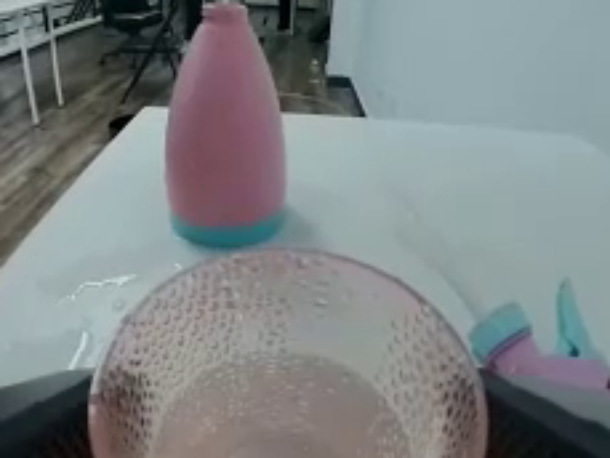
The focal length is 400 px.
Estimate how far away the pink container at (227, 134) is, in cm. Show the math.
Physical size ≈ 7.2 cm
Opposite edges: (166, 123), (281, 123)
Apparent size = 281 - 166 = 115 px
Distance from the camera = focal length × physical size / apparent size = 400 × 7.2 / 115 = 25.0 cm
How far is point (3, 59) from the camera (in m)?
4.012
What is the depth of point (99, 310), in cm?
21.7
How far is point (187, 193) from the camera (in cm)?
25.5
